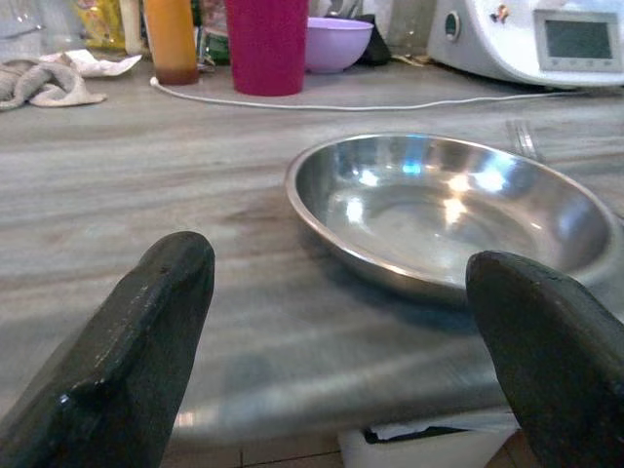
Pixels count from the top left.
In the real scene, the point at (309,260) and the point at (226,284) are separated by 0.041 m, point to point.
In camera coordinates, the point at (309,260) has a depth of 0.190 m.
The 3D distance between the point at (588,192) and the point at (111,241) comes to 0.244 m.
Comparing the point at (98,292) with the point at (588,192), the object at greater depth is the point at (588,192).
The distance between the lens and the point at (387,454) is 0.668 m.
Looking through the camera, the point at (111,241) is about 0.198 m away.
Measured in 3D, the distance from the point at (454,73) to the point at (387,454) is 0.632 m.
